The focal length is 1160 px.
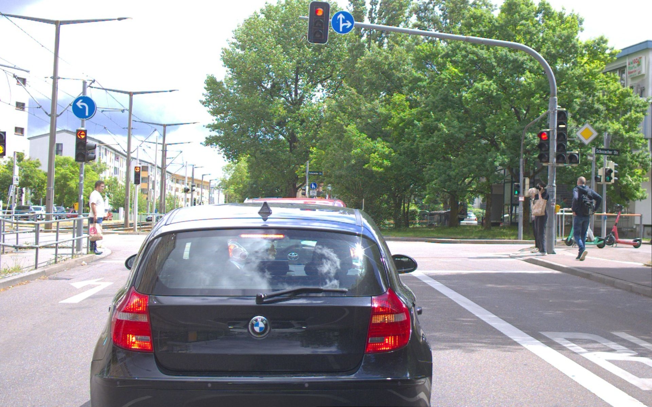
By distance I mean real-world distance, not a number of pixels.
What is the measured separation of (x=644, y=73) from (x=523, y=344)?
181ft

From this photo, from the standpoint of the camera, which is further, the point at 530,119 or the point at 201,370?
the point at 530,119

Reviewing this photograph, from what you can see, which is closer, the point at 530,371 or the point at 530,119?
the point at 530,371

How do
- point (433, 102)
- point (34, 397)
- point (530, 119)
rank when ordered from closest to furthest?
point (34, 397), point (530, 119), point (433, 102)

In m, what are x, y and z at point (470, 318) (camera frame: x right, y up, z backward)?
(1.83, -1.48, -14.52)

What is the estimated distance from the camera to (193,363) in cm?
534

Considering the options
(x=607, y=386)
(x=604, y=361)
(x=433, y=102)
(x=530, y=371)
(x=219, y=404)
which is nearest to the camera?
(x=219, y=404)

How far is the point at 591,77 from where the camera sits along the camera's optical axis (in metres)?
55.1

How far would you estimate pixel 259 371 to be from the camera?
5.30 m

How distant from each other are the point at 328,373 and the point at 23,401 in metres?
3.77

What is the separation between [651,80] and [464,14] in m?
12.2

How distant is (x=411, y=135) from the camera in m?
66.2

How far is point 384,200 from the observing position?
69.7 metres

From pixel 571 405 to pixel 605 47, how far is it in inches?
2023

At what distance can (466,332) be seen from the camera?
12906 millimetres

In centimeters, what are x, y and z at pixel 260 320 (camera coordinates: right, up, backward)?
(-29, -55, -533)

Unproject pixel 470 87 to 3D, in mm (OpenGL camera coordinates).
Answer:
(7545, 5725, -59743)

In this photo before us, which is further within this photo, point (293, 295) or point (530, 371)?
point (530, 371)

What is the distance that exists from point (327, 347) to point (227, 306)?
0.50 meters

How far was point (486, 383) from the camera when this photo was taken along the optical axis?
30.7 ft

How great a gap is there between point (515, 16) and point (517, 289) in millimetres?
43382

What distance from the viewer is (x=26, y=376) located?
9.38 m

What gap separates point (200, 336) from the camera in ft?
17.6
